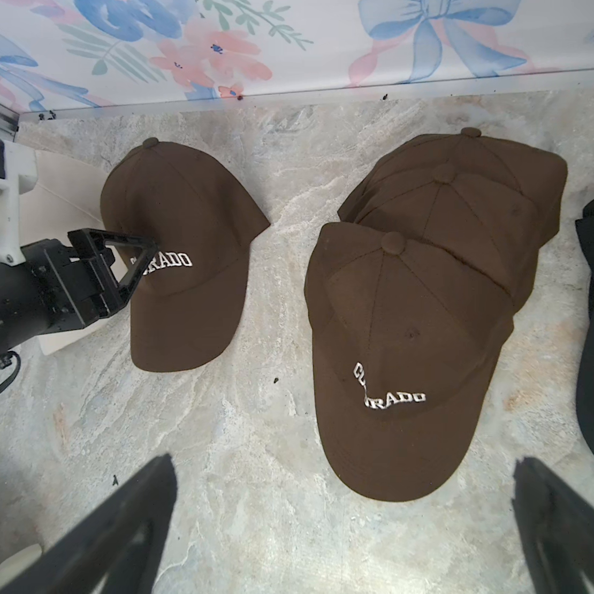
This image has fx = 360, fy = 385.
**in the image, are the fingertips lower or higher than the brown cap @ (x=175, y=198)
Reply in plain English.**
The fingertips are lower in the image.

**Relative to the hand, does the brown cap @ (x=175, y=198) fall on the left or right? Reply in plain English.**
Left, no doubt.

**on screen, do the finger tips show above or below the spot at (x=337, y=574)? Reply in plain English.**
In the picture, the finger tips are above the spot at (x=337, y=574).

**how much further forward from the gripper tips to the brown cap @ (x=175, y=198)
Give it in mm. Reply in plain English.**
287 mm along the approach axis.

